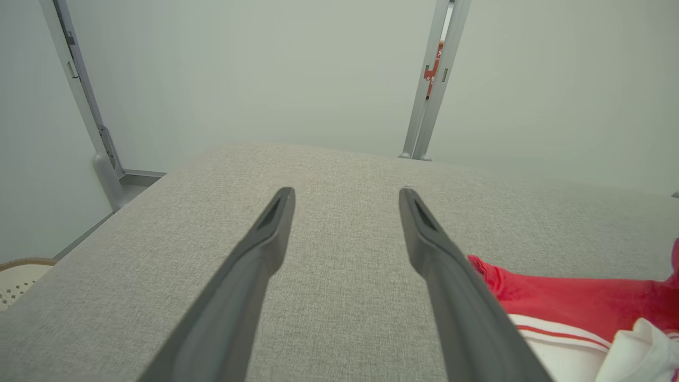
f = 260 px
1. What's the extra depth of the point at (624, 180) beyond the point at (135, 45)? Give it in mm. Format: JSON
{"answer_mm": 114}
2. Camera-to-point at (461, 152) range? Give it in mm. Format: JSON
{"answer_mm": 823}
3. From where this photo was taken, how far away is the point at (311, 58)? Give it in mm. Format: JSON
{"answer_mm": 712}
